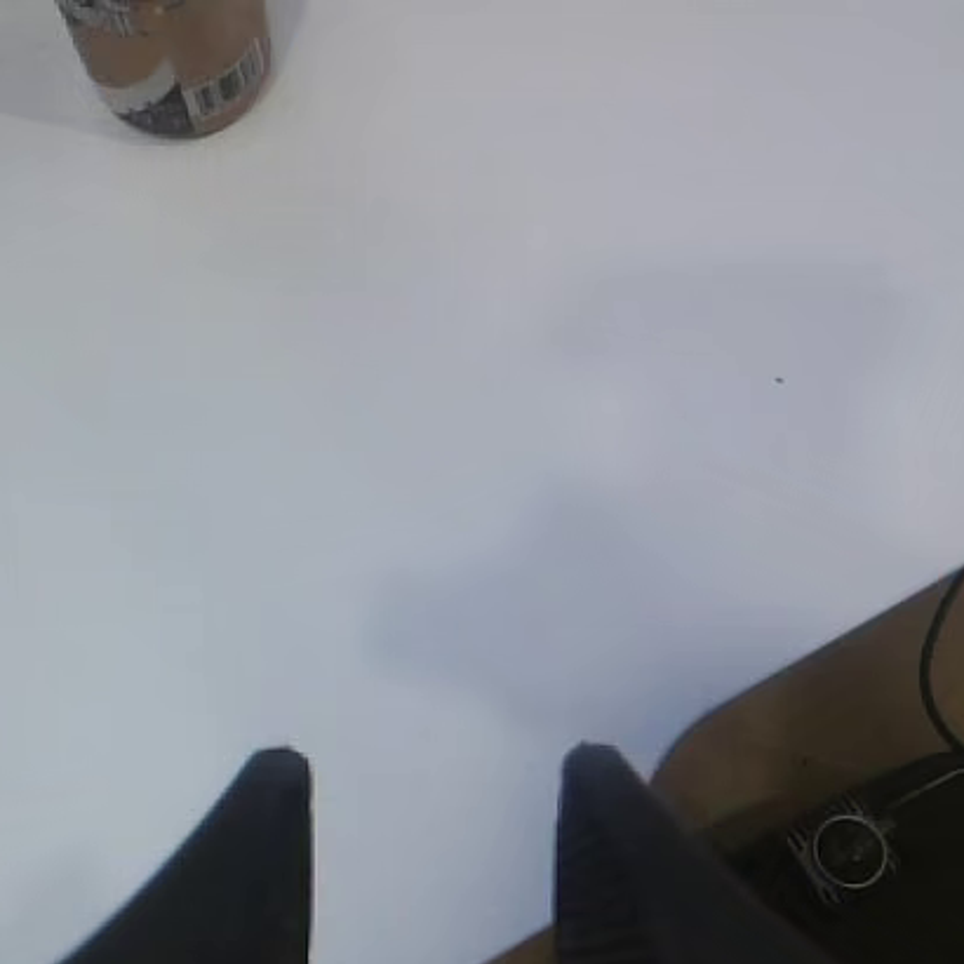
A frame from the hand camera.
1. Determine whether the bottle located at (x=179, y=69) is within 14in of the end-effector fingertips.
Yes.
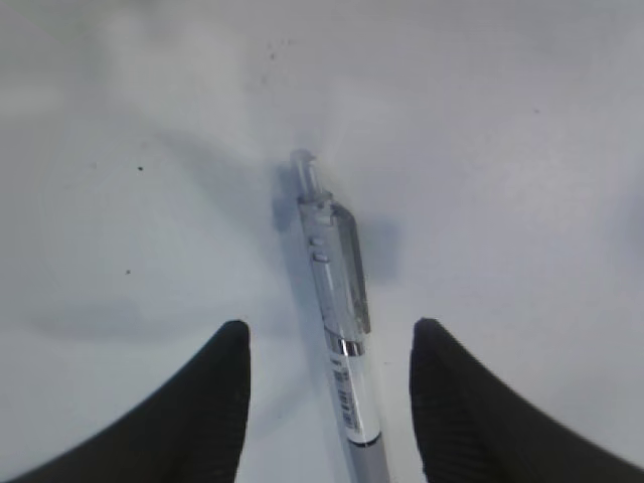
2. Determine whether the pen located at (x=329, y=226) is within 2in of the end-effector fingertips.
Yes.
